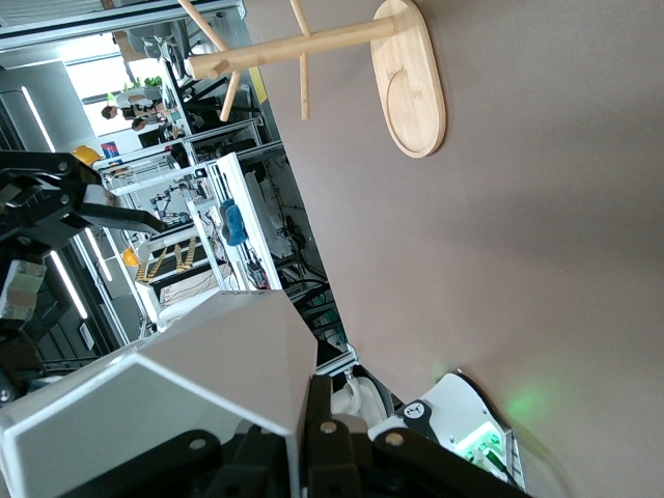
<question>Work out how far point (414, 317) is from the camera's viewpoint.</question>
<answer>826 mm</answer>
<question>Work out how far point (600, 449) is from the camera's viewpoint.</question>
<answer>498 mm</answer>
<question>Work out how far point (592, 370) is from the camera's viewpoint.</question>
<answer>462 mm</answer>
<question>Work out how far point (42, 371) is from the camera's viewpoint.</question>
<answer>297 mm</answer>
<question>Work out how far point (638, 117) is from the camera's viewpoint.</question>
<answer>324 mm</answer>
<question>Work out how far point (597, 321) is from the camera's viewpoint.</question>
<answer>433 mm</answer>
